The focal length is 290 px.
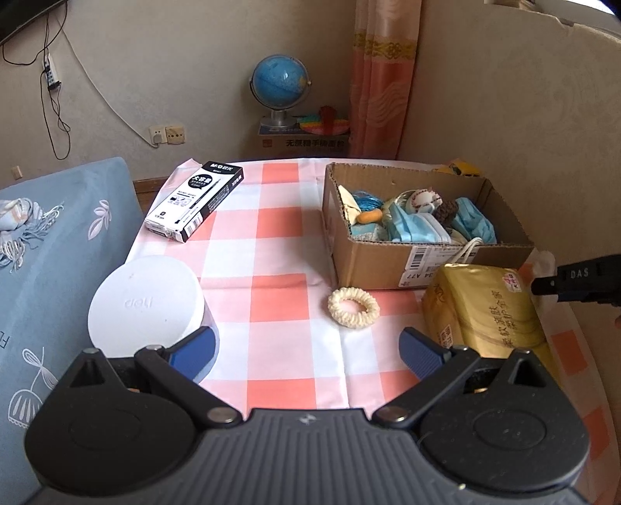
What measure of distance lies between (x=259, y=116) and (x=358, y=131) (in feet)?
1.70

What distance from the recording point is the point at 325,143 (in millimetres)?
997

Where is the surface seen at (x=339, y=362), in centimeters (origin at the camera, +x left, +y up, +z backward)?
(-2.7, -8.6, -23.7)

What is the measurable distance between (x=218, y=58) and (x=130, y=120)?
0.50 meters

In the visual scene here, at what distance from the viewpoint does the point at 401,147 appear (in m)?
0.87

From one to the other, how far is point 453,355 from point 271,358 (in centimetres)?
17.6

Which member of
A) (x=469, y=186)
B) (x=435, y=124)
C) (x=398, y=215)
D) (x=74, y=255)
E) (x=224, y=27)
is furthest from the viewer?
(x=224, y=27)

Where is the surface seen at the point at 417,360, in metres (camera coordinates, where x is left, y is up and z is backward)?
(-0.047, -0.042, -0.112)

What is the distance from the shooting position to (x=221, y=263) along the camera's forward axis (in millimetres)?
311

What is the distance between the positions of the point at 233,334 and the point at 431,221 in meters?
0.23

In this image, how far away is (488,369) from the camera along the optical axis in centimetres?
7.9

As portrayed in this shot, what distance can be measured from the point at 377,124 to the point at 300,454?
891mm

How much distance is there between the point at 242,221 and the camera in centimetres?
35.9

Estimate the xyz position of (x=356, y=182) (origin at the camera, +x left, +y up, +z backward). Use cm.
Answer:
(-6.1, 9.7, -34.4)

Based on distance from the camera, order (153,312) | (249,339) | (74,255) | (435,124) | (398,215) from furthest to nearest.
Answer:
(435,124), (74,255), (398,215), (249,339), (153,312)

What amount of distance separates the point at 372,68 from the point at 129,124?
1.09 meters

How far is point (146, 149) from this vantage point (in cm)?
116.2

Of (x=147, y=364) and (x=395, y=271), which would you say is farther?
(x=395, y=271)

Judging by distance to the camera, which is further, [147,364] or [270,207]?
[270,207]

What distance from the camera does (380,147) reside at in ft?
2.79

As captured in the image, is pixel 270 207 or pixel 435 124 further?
pixel 435 124

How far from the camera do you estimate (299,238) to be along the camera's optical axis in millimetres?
338

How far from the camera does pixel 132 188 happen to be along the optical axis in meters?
0.74
